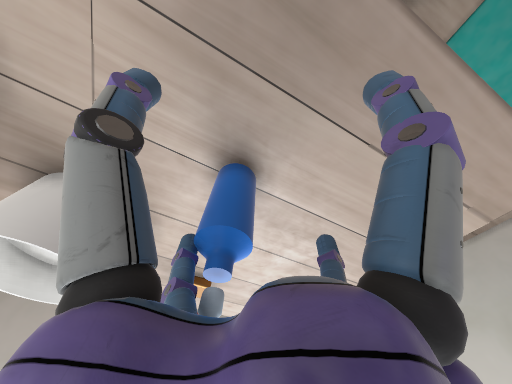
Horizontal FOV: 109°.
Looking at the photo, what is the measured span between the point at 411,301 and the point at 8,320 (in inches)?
106.20

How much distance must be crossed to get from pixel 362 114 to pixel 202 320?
0.939ft

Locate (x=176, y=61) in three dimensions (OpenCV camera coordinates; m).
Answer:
(-0.093, -0.153, 0.217)

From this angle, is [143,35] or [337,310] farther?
[143,35]

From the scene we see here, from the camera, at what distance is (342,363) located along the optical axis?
0.89 inches

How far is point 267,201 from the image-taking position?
0.34 m

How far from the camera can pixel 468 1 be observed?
0.72 m

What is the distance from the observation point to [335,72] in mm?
219

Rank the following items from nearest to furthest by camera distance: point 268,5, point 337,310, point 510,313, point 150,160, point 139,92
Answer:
point 337,310 < point 139,92 < point 268,5 < point 150,160 < point 510,313

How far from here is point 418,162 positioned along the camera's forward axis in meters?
0.06

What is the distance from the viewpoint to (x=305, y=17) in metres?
0.19

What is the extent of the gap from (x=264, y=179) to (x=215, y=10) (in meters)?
0.21

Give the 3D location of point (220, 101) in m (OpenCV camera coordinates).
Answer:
(-0.046, -0.118, 0.242)

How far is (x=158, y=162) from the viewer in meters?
0.30

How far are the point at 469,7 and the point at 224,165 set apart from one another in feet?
3.95

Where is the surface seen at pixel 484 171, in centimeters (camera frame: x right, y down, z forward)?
(36.1, -3.2, 29.1)

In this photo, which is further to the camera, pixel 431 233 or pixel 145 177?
pixel 145 177

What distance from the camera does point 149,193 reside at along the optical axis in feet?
1.11

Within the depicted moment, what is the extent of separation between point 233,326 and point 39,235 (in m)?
0.34

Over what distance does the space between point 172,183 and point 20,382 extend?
1.043 ft

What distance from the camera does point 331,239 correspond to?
0.673ft

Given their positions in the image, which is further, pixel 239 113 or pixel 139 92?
pixel 239 113

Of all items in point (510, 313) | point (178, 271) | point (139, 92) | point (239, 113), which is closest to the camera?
point (139, 92)
